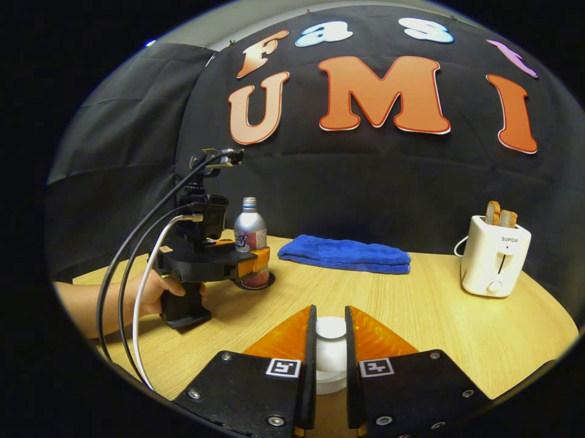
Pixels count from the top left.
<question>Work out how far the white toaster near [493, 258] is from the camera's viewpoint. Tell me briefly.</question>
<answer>The camera sees the white toaster near [493, 258] at a depth of 208 mm.</answer>
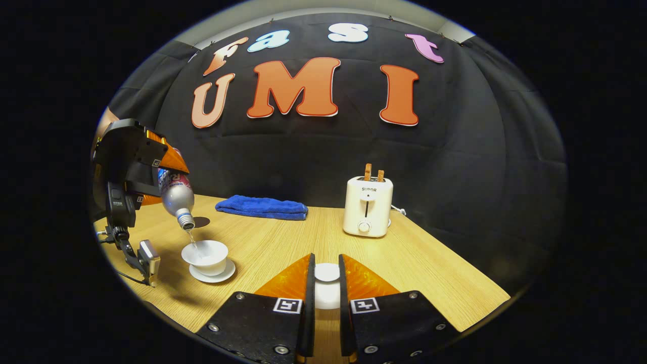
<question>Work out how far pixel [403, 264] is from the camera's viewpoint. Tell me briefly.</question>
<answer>The camera sees pixel [403, 264] at a depth of 270 mm.</answer>
